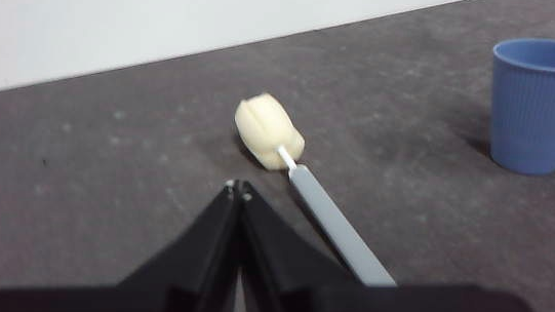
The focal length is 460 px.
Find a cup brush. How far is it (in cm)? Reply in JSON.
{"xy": [268, 132], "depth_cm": 45.1}
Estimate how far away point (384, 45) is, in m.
0.793
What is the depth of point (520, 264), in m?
0.329
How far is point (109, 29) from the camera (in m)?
0.759
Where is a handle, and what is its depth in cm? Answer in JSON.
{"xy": [359, 257], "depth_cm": 32.4}
